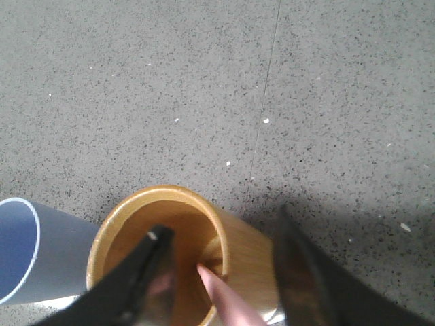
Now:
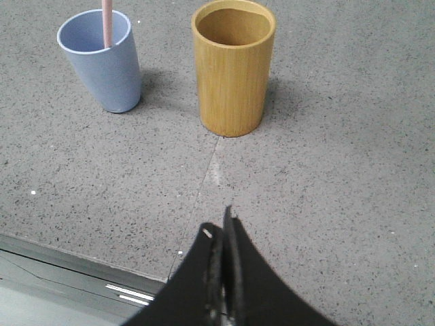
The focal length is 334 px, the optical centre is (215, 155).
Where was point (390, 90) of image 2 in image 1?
out of view
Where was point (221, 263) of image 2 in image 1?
on the gripper
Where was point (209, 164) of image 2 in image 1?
out of view
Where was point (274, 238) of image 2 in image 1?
out of view
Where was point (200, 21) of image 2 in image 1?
[111, 246]
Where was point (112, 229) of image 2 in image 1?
out of view
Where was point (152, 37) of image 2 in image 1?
[127, 137]
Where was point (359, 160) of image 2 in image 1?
out of view
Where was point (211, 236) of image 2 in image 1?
on the gripper
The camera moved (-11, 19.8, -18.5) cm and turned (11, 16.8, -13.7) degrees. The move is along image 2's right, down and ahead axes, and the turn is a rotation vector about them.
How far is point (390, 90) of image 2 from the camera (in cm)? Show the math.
Match in image 1: out of view, so can't triangulate
Estimated depth ≈ 44.7 cm
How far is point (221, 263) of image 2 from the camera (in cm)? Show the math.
Match in image 1: it moves with the camera, so can't triangulate
Estimated depth ≈ 9.4 cm
